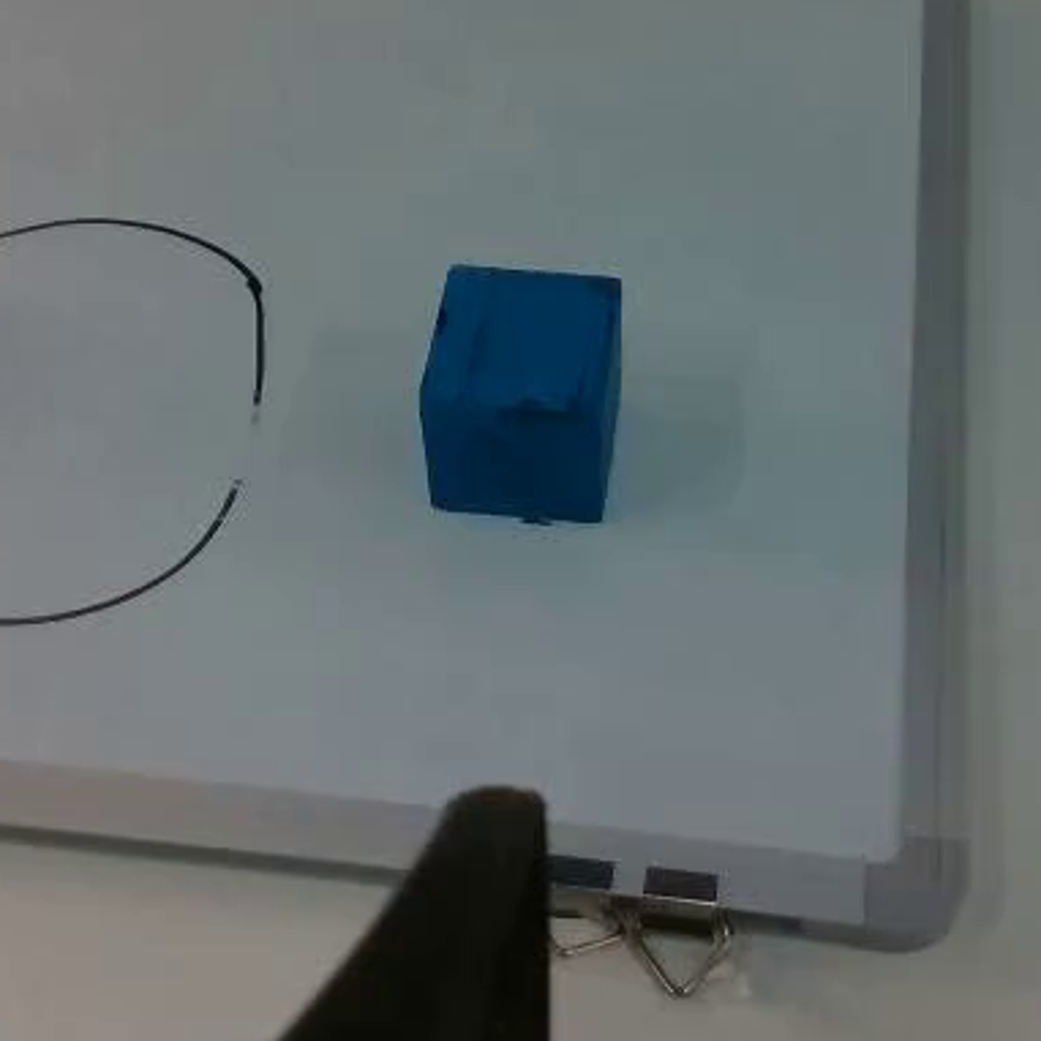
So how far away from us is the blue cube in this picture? The camera depth at the blue cube is 427 millimeters.
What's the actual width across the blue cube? The true width of the blue cube is 51 millimeters.
